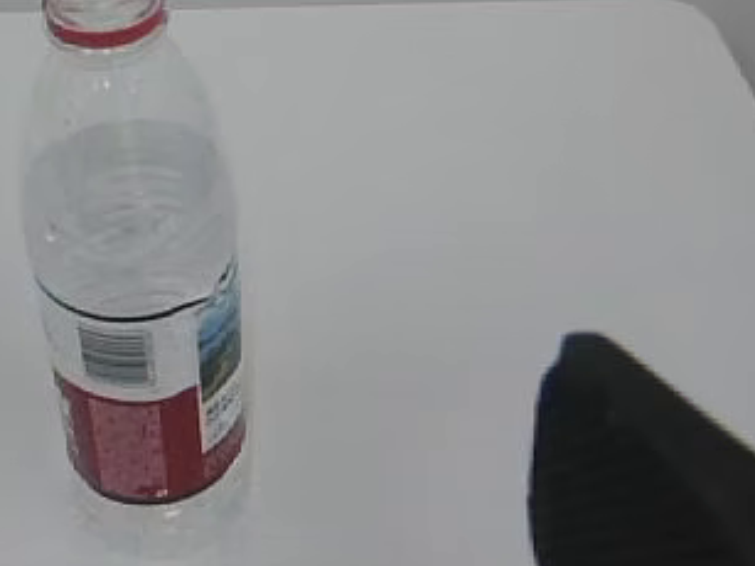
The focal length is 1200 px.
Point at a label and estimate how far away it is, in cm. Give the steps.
Pixel: (148, 385)
Endpoints: (60, 403), (242, 376)
Size in pixels = √((242 - 60)² + (403 - 376)²) = 184 px
Physical size ≈ 5.9 cm
Distance from the camera = focal length · physical size / size in pixels = 1200 · 5.9 / 184 = 38.5 cm
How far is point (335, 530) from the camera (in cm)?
43.3
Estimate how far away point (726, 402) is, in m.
0.47
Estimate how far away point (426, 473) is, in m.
0.45
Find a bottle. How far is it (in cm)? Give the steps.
Pixel: (131, 212)
Endpoints: (28, 252), (234, 239)
Size in pixels = √((234 - 28)² + (252 - 239)²) = 206 px
Physical size ≈ 6.0 cm
Distance from the camera = focal length · physical size / size in pixels = 1200 · 6.0 / 206 = 35.0 cm
